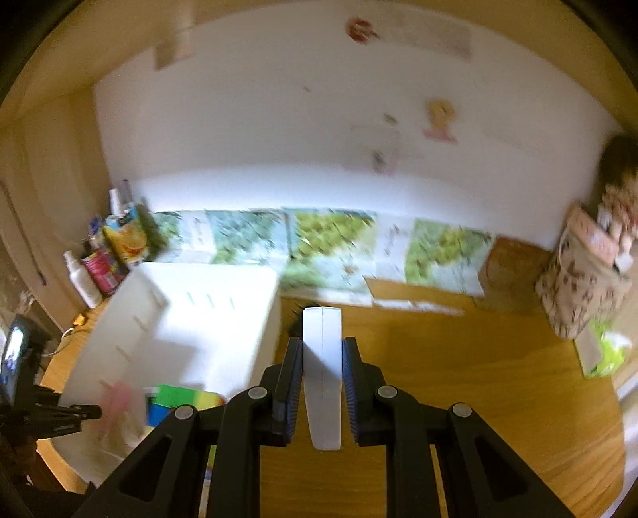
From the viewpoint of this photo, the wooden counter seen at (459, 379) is 28 centimeters away.
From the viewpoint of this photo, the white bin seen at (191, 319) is 35 centimeters away.
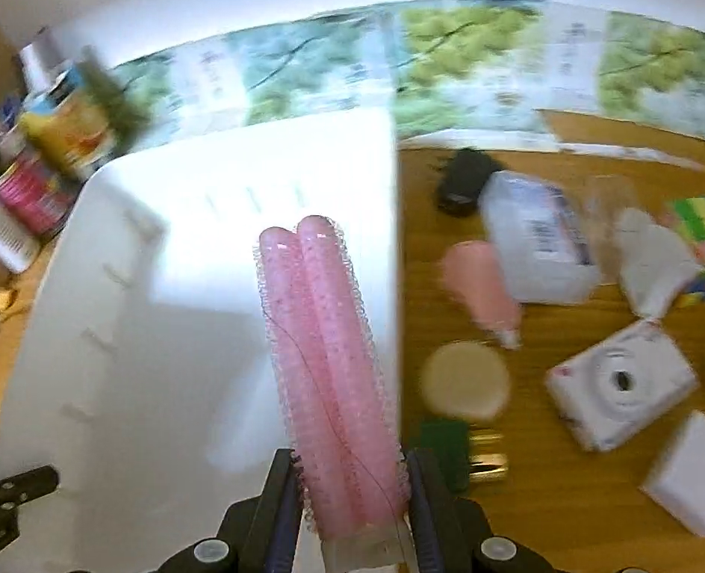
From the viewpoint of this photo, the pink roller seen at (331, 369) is 11 centimeters away.
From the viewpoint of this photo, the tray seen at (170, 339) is 33 centimeters away.
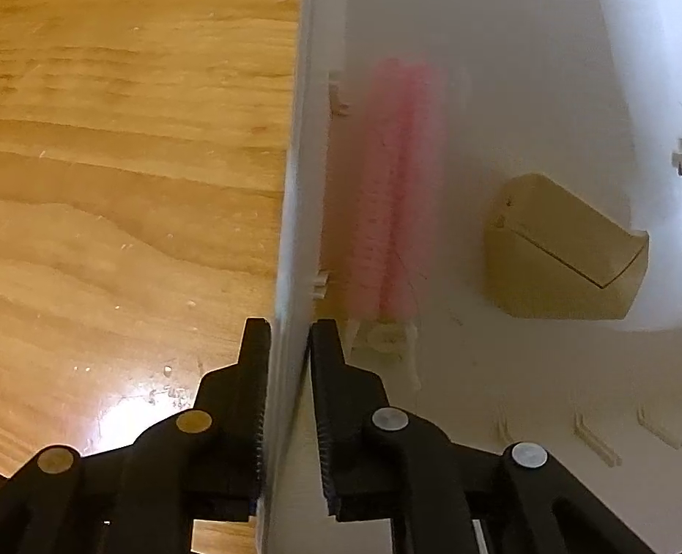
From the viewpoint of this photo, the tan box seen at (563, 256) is 14 centimeters away.
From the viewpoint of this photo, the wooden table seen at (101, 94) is 15 centimeters away.
